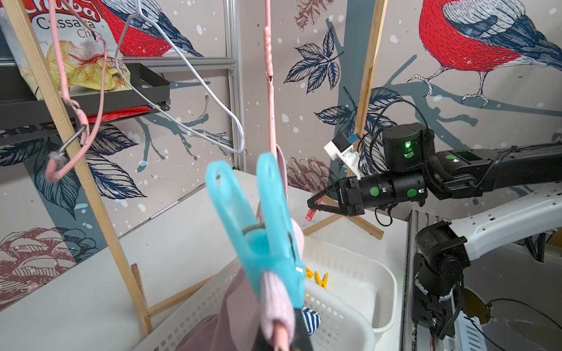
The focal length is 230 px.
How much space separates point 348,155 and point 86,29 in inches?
21.55

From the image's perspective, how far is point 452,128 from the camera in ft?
2.178

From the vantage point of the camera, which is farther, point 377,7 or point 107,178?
point 107,178

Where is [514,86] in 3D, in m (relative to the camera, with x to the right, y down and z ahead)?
(0.572, -0.202, 0.575)

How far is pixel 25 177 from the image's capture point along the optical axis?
480 millimetres

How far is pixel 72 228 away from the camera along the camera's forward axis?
0.567 meters

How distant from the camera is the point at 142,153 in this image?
2.330ft

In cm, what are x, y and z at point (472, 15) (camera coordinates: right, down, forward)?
(45.9, -36.0, 56.5)

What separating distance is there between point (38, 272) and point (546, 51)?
1.252 meters

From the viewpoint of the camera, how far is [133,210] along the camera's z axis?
2.295 ft

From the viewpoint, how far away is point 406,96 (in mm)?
689

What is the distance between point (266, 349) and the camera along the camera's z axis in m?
0.066

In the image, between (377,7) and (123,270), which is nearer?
(123,270)

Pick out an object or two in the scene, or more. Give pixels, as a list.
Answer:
- teal clothespin (262, 235)
- pink hanger (271, 87)

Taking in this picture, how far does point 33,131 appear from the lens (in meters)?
0.354

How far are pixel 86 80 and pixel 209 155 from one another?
0.552 m

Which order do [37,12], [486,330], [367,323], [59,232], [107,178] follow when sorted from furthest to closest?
[107,178] > [59,232] > [486,330] > [37,12] > [367,323]

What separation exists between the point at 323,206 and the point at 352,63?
49.2 cm
